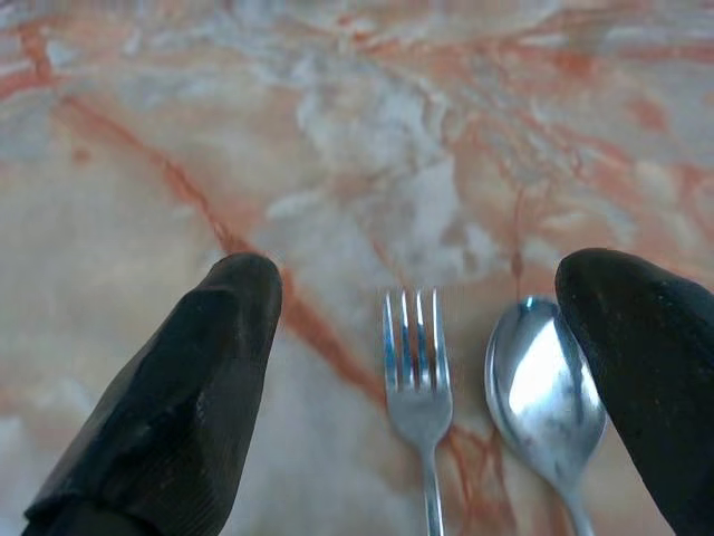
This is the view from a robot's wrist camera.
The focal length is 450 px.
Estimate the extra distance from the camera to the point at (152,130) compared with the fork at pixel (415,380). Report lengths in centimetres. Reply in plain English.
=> The point at (152,130) is farther by 8.7 centimeters.
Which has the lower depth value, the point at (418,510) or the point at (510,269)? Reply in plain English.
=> Going with the point at (418,510).
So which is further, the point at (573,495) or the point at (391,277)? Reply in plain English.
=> It would be the point at (391,277).
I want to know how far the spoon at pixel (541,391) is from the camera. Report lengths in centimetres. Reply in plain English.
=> It's roughly 14.9 centimeters from the lens.
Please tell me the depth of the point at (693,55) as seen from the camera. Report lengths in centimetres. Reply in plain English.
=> 27.2 centimeters, roughly.
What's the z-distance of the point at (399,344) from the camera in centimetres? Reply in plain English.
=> It's 17.8 centimeters away.
